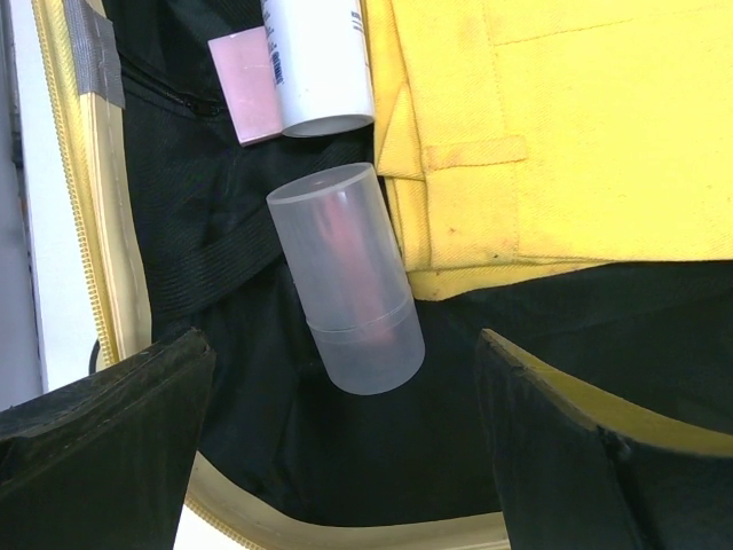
What's the distance to pixel (351, 185) from the camera position, in centimetres? The depth of pixel (351, 185) is 19.7 cm.
Length of the straight line joining the translucent cylindrical container located at (347, 281) and the white bottle located at (318, 63), in centimetres? From the translucent cylindrical container located at (347, 281) to the white bottle located at (318, 63) it is 9.3 cm.
Looking at this photo, is pixel (290, 238) farther from the camera than pixel (561, 519)? True or false? true
Please estimate how far pixel (148, 76) lies from the small pink block located at (244, 86). I need it in centimetres. Straight-line distance, pixel (148, 76) to the small pink block located at (244, 86): 5.0 cm.
Distance from pixel (290, 238) to pixel (578, 107), in centimetres? Measured point to point, pixel (578, 107) and pixel (290, 238) are 14.2 cm apart.
Tell me: the translucent cylindrical container located at (347, 281) or the small pink block located at (244, 86), which is nearer the camera? Between the translucent cylindrical container located at (347, 281) and the small pink block located at (244, 86), the lens is nearest to the translucent cylindrical container.
In the actual world, pixel (351, 185) is how far from pixel (103, 131), in centimetres? The straight-line distance between pixel (351, 185) and pixel (103, 131) is 9.0 cm.
